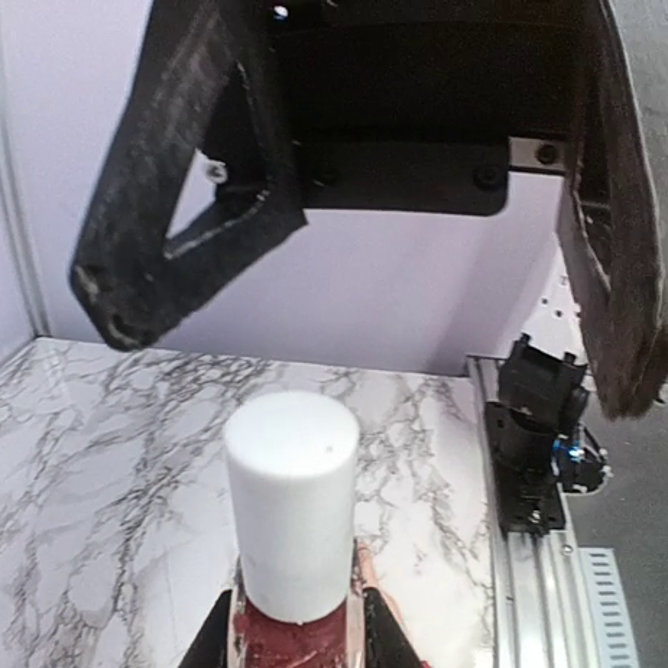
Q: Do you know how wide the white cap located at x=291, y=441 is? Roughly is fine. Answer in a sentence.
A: My estimate is 14 millimeters.
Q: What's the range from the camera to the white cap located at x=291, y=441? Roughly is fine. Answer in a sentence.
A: I'd estimate 53 millimeters.
